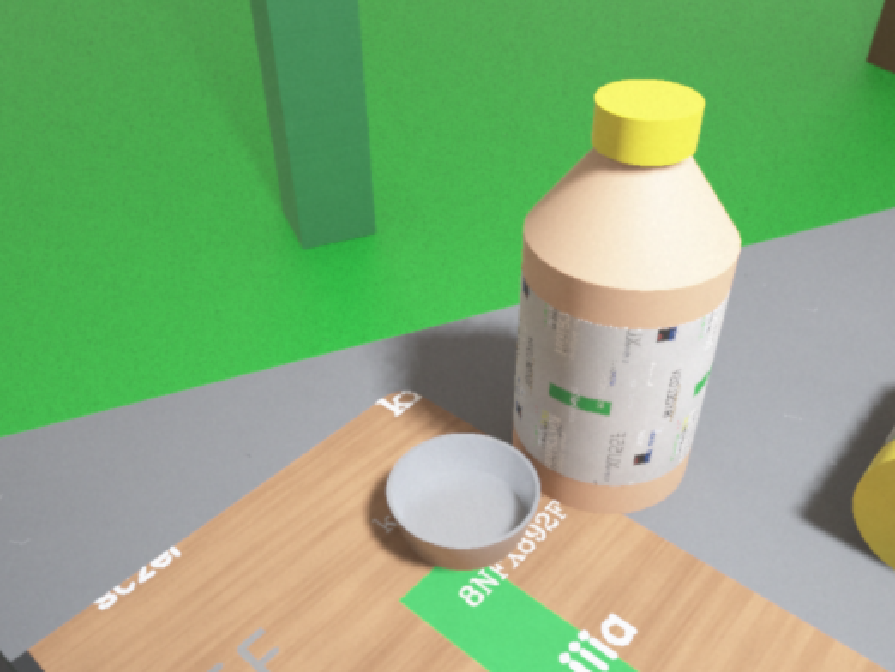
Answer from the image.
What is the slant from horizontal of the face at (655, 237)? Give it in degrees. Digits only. 53
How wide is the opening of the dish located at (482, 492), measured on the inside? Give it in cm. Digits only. 5.0
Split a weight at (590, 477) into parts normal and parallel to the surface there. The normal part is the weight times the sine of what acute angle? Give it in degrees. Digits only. 1
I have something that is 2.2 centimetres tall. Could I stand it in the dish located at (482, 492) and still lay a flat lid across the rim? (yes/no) no
